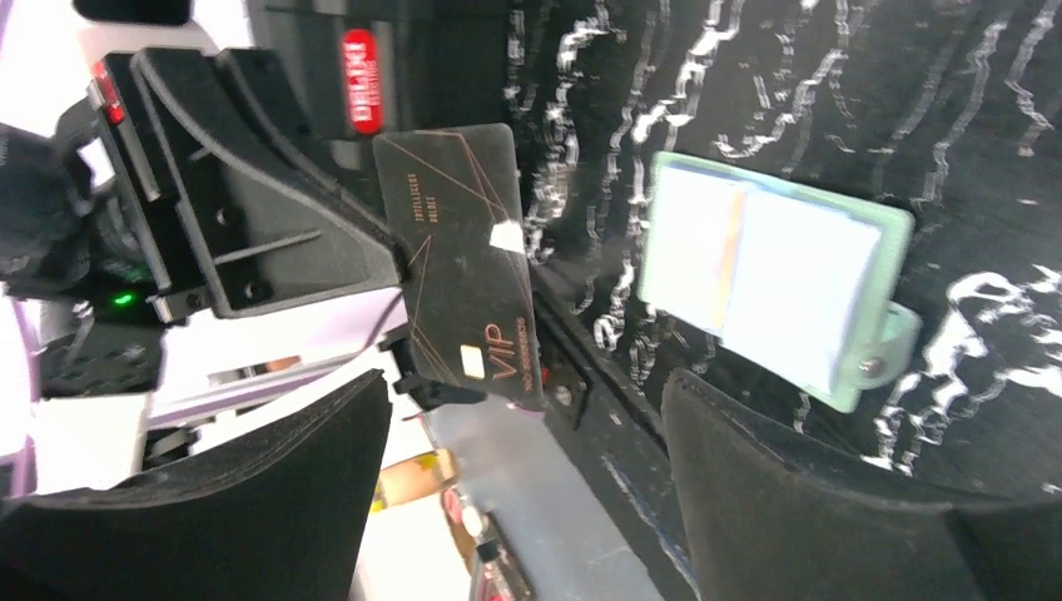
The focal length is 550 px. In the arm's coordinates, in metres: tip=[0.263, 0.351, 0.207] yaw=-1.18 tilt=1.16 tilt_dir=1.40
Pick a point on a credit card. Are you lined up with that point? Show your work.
Credit card: at (466, 256)
Spot straight below the gripper: (915, 276)
Gap right in the picture: about -0.029 m
Gap up in the picture: about 0.027 m
Picture right, in the arm's axes = (cos(yaw), sin(yaw)) = (cos(-1.18), sin(-1.18)) = (0.381, -0.925)
Picture up, in the arm's axes = (-sin(yaw), cos(yaw)) = (0.925, 0.381)
Move = gap right * picture right + gap up * picture up = -0.029 * (0.381, -0.925) + 0.027 * (0.925, 0.381) = (0.014, 0.037) m
Goal = tip + move = (0.263, 0.351) + (0.014, 0.037) = (0.277, 0.388) m
Distance to move = sqrt(0.014^2 + 0.037^2) = 0.040 m
Lined up (within 0.02 m)? 0.040 >= 0.02, so no
